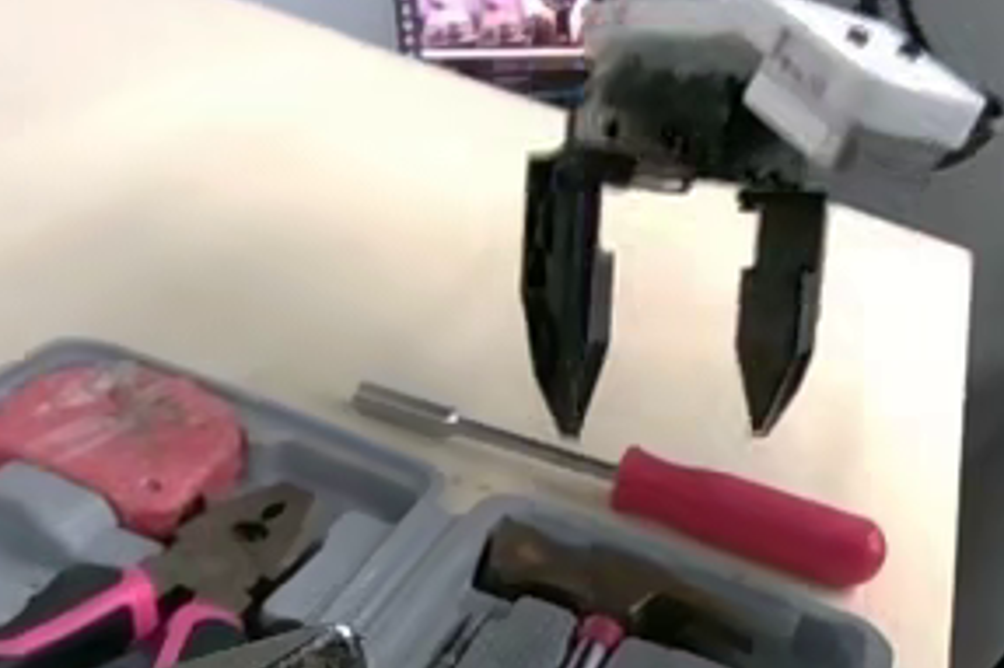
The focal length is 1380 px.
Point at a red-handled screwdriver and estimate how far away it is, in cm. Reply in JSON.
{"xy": [816, 543], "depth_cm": 41.3}
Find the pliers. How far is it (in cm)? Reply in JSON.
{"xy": [187, 599], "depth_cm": 30.4}
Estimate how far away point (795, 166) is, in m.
0.354
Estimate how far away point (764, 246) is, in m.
0.393
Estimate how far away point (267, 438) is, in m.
0.367
